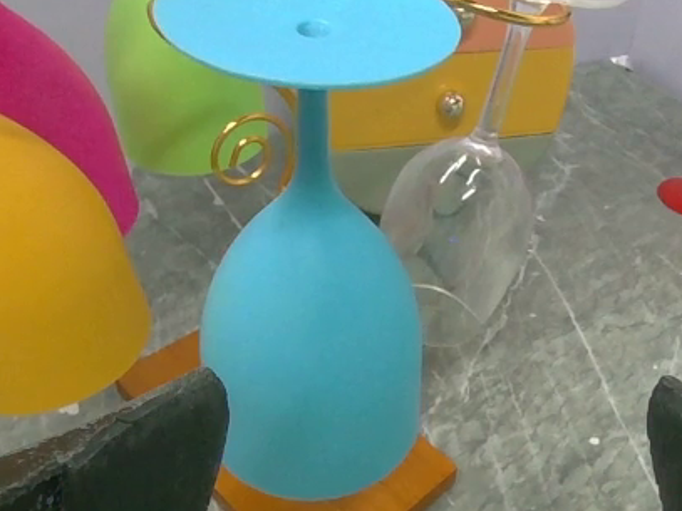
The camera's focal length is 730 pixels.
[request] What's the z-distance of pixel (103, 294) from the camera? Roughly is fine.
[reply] 0.29 m.
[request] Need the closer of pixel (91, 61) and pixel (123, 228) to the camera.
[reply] Pixel (123, 228).
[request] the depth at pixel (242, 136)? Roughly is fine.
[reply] 0.37 m.
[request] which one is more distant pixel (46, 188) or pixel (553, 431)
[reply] Pixel (553, 431).
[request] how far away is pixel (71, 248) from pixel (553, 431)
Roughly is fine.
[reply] 0.35 m.
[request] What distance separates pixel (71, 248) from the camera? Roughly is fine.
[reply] 0.28 m.
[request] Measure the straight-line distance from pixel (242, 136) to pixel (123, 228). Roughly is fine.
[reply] 0.07 m.
